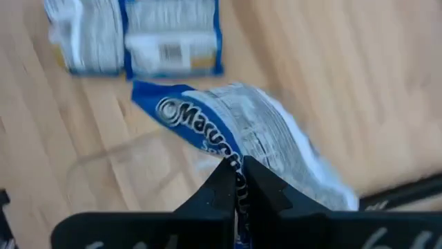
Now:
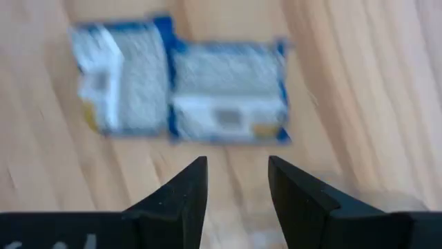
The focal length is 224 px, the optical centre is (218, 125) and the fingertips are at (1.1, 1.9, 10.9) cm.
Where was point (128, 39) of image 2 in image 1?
out of view
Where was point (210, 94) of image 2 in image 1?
[154, 34]
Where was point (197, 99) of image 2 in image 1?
[144, 39]
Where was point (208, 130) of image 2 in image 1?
[156, 66]
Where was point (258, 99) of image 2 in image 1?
[195, 35]
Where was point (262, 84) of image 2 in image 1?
[197, 22]
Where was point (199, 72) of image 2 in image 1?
[143, 15]
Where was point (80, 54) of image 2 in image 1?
[49, 8]
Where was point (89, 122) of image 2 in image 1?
[61, 64]
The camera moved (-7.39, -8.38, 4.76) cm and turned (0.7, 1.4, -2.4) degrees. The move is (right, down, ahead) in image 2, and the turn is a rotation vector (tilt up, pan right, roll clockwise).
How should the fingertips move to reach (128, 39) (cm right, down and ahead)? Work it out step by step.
In image 1: out of view, so can't triangulate
Depth ≈ 23.7 cm
Right of the camera ≈ -9.6 cm
Down from the camera ≈ -9.3 cm
From the fingertips = (right, down, depth) - fingertips = (-9.6, -9.3, 23.7) - (1.1, 1.9, 10.9) = (-10.7, -11.2, 12.8) cm
Between the fingers? no
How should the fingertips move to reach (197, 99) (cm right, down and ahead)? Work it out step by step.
In image 1: (144, 39)
Lens distortion: small
With the camera's turn undone = (144, 39) rotated by (-0.7, -1.4, 2.4) degrees = (142, 38)
Shift in y = 38 - 99 = -61 px
Pixels from centre = 38 - 125 = -87 px
Depth = (focal length * move down - pixels from centre * move ahead) / shift = (224 * (-8.38) - (-87) * 4.76) / (-61) = (-1877.12 - (-414.12)) / (-61) = -1463 / (-61) = 24.0 cm
Right of the camera = (x - centre x) * depth / focal length = (197 - 218) * 24.0 / 224 = -2.2 cm
Down from the camera = (y - centre y) * depth / focal length = (99 - 125) * 24.0 / 224 = -2.8 cm
From the fingertips = (right, down, depth) - fingertips = (-2.2, -2.8, 24.0) - (1.1, 1.9, 10.9) = (-3.3, -4.7, 13.1) cm
Between the fingers? no
